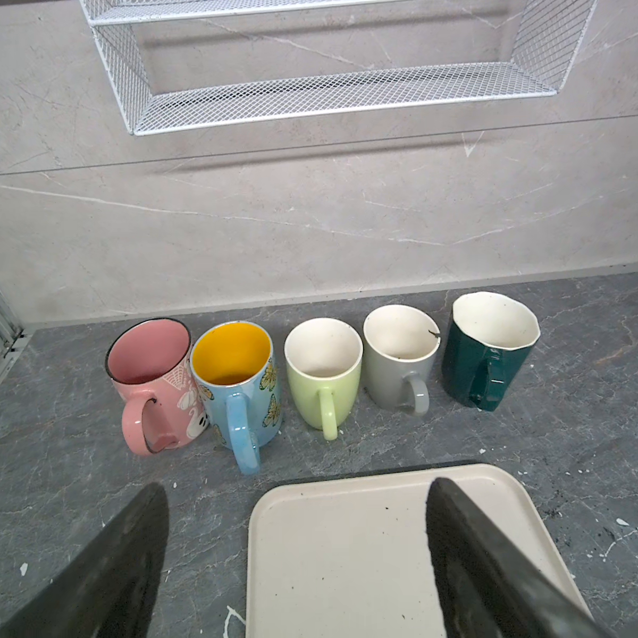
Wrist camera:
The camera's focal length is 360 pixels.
Q: Relative to the dark green mug at (494, 326), how far left/right, up/down and forward/back is the handle at (242, 439), using the camera's directions? Round it.
A: left by 28cm / down by 9cm / back by 9cm
Q: in the frame, does the handle at (242, 439) sit left or right of the grey mug at (402, 330)?
A: left
Q: Ignoring left and right, is the grey mug at (402, 330) up or down from the handle at (242, 439) in the picture?
A: up
